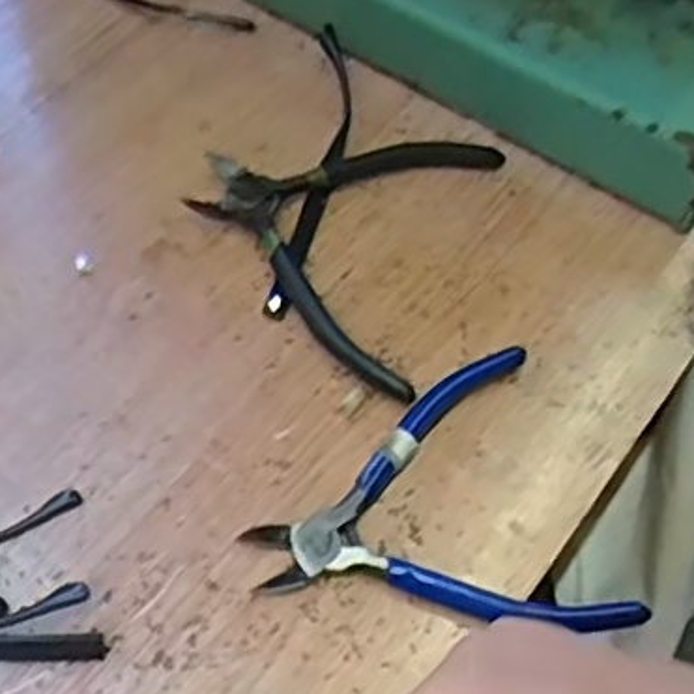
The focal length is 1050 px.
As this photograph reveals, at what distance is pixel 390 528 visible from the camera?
35.8cm

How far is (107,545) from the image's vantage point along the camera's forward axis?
1.129 ft

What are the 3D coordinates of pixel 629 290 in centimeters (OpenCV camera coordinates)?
(10.8, -2.2, 41.5)

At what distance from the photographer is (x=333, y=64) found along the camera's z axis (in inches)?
17.66

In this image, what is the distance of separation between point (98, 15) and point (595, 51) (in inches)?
8.72

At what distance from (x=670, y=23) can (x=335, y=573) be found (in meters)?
0.258

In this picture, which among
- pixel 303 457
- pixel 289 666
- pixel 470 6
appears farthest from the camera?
pixel 470 6

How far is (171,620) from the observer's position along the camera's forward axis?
1.096ft

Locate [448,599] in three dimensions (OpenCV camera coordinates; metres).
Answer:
(0.031, 0.080, 0.338)

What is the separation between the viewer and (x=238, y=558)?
34.5 centimetres

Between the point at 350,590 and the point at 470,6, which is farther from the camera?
the point at 470,6

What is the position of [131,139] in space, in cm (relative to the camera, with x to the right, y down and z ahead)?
(-9.0, -8.7, 43.1)

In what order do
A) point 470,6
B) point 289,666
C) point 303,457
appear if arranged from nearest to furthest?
point 289,666 < point 303,457 < point 470,6

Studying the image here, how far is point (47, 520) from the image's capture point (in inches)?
13.71

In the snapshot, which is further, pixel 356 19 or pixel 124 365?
pixel 356 19

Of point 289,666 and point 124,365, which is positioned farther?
point 124,365

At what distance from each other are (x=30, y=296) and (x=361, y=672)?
18.3 centimetres

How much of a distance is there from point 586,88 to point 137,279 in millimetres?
188

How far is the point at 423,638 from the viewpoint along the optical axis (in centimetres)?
33.9

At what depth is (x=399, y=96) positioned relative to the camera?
46.4 centimetres

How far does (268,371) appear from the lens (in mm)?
386

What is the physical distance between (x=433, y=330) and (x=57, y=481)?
0.488ft

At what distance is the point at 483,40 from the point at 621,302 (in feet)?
0.386
